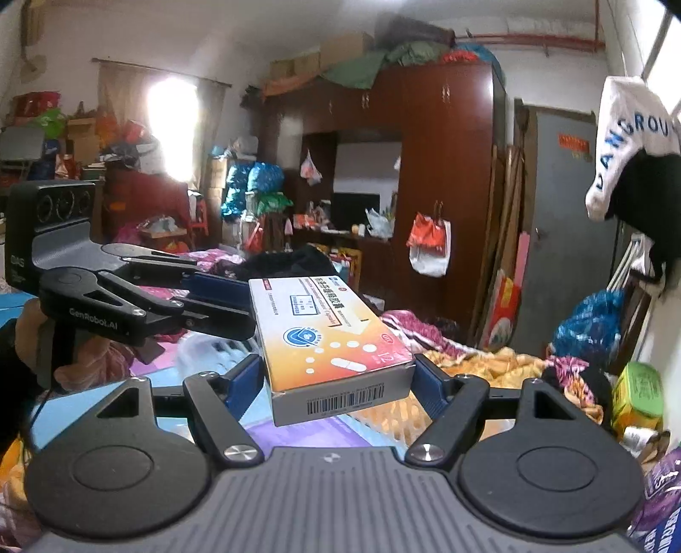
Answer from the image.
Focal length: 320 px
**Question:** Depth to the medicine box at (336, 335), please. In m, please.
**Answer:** Somewhere near 0.149 m.

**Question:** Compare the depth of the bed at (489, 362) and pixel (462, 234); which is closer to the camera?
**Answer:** It looks like the bed at (489, 362) is nearer.

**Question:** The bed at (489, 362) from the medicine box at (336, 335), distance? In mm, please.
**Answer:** 1094 mm

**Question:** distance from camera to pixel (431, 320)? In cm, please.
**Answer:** Looks like 246.9 cm.

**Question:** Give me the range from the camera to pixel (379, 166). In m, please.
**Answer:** The depth is 3.062 m.

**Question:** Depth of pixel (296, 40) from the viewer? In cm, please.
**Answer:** Close to 298.8 cm.

